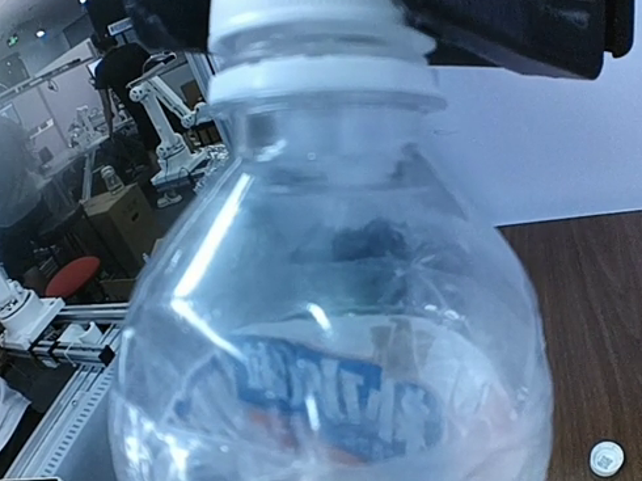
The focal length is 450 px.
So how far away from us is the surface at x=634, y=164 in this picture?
The surface at x=634, y=164 sits 0.56 m from the camera.
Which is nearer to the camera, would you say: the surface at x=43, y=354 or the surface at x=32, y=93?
Weighing the surface at x=43, y=354 against the surface at x=32, y=93 for camera distance, the nearer is the surface at x=43, y=354.
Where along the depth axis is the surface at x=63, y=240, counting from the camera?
The distance between the lens and the surface at x=63, y=240 is 2.46 m.
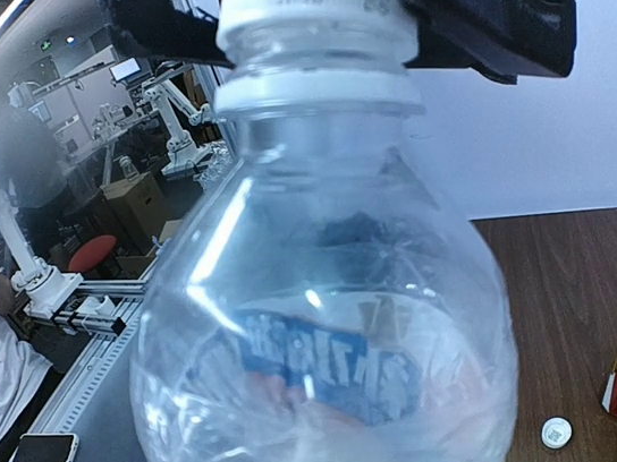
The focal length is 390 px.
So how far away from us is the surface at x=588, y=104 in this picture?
The surface at x=588, y=104 sits 0.48 m from the camera.
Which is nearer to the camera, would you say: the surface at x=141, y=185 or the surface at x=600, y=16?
Weighing the surface at x=141, y=185 against the surface at x=600, y=16 for camera distance, the nearer is the surface at x=600, y=16.
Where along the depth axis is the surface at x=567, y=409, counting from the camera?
The distance between the lens and the surface at x=567, y=409 is 0.31 m.
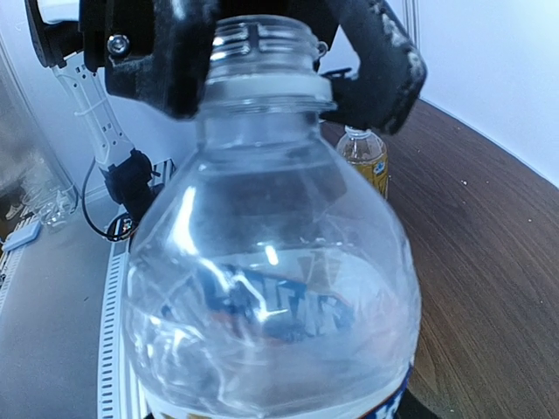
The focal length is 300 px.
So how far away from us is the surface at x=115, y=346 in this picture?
The surface at x=115, y=346 sits 0.34 m from the camera.
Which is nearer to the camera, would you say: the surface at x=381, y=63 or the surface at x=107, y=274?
Weighing the surface at x=381, y=63 against the surface at x=107, y=274 for camera distance, the nearer is the surface at x=381, y=63.
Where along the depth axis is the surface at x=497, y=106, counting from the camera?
The distance between the lens and the surface at x=497, y=106 is 0.51 m.
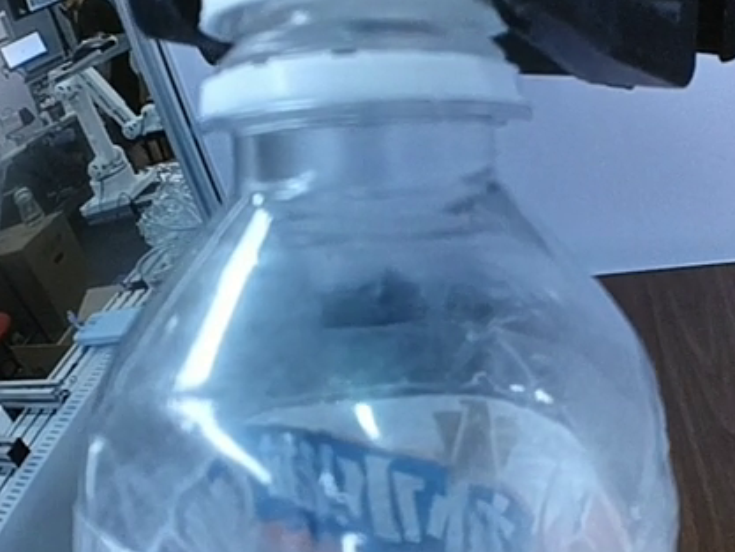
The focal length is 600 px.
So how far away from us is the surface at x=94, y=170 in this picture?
The surface at x=94, y=170 sits 1.28 m from the camera.
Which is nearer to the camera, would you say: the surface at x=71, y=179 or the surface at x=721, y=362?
Weighing the surface at x=71, y=179 against the surface at x=721, y=362 for camera distance, the nearer is the surface at x=721, y=362.
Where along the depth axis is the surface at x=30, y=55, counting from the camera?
The distance between the lens and the surface at x=30, y=55 is 3.08 m.
